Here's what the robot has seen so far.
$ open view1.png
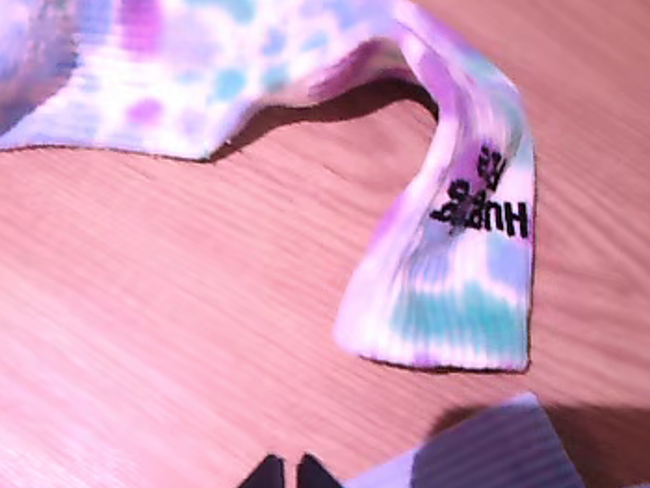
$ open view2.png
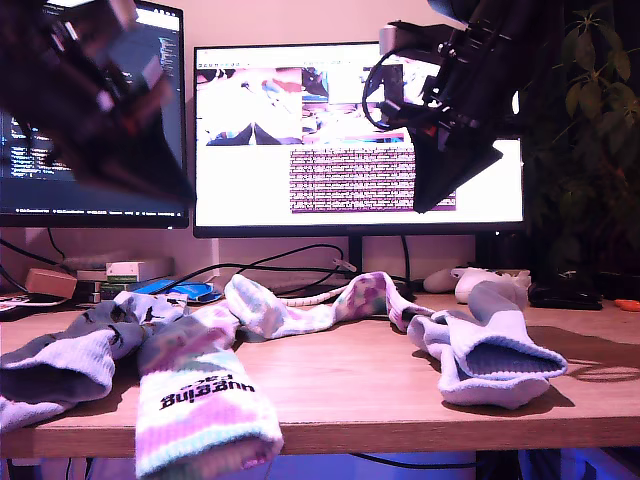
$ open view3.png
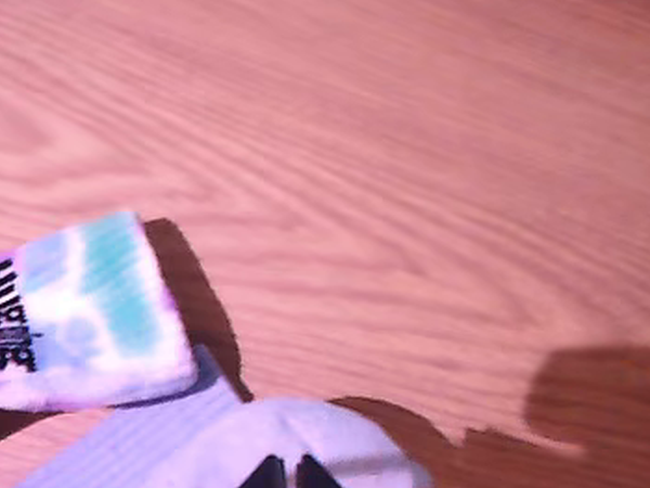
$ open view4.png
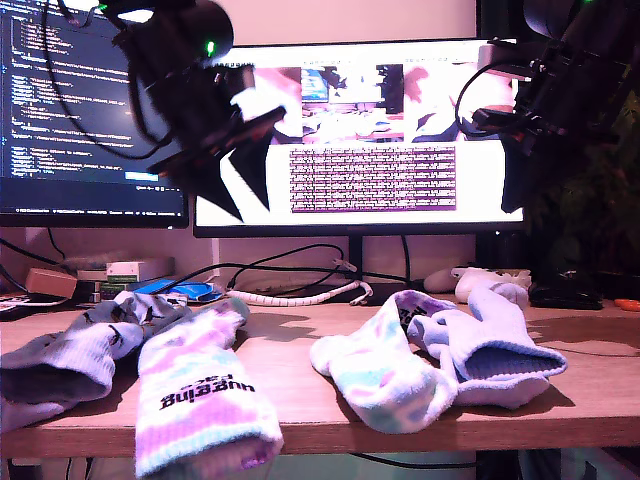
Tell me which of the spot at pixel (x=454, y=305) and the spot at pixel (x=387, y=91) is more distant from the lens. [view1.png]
the spot at pixel (x=387, y=91)
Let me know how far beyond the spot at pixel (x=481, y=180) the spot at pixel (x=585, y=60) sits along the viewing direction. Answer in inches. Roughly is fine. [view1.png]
2 inches
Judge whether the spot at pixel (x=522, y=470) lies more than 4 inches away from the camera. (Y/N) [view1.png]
Y
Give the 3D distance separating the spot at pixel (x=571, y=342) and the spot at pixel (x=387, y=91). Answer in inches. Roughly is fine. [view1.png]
4 inches
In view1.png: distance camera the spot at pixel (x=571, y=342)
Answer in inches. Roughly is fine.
11 inches
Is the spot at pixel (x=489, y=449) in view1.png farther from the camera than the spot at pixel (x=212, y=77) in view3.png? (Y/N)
N
